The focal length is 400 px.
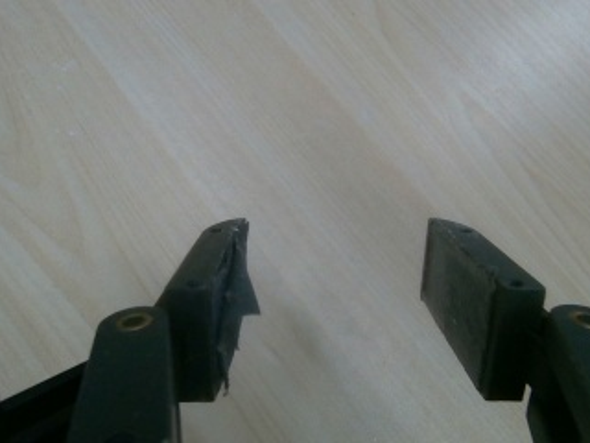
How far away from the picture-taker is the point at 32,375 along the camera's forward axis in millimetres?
132

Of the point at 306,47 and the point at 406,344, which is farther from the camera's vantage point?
the point at 306,47

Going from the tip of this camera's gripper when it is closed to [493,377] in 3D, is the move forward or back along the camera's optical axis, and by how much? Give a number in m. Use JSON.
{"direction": "back", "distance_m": 0.037}

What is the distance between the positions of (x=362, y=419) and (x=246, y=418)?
45 millimetres

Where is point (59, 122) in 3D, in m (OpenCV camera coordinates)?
(-0.094, -0.039, 0.160)

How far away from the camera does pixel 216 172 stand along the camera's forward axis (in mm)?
168

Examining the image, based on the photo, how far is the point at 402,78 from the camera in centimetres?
20.5

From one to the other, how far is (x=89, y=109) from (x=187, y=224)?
6.3 cm

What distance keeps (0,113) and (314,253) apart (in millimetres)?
135

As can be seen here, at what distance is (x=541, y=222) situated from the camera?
20.3 cm

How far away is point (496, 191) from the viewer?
201 millimetres

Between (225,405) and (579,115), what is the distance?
0.249m

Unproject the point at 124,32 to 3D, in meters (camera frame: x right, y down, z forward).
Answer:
(-0.076, -0.084, 0.179)

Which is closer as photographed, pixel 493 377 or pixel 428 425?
pixel 493 377

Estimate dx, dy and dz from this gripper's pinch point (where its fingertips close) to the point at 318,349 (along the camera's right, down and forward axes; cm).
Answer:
(-0.1, 4.2, 4.4)

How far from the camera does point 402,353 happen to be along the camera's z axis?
164 millimetres

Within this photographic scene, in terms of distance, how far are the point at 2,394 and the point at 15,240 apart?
0.051 metres

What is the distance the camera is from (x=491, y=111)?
0.217 m

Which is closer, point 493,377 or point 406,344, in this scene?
point 493,377

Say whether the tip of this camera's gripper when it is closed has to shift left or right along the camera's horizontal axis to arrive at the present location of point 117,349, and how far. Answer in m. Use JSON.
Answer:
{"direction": "left", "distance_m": 0.037}

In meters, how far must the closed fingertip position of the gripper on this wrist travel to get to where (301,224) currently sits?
0.059

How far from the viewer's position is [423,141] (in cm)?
19.8

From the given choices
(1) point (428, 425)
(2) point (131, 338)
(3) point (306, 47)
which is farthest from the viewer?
(3) point (306, 47)

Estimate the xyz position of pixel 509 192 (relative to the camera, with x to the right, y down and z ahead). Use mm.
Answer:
(110, -15, 203)

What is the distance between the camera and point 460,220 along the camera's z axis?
0.630ft

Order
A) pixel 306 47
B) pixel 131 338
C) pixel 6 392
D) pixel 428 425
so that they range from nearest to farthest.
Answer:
pixel 131 338
pixel 6 392
pixel 428 425
pixel 306 47

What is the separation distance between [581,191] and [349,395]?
0.563 feet
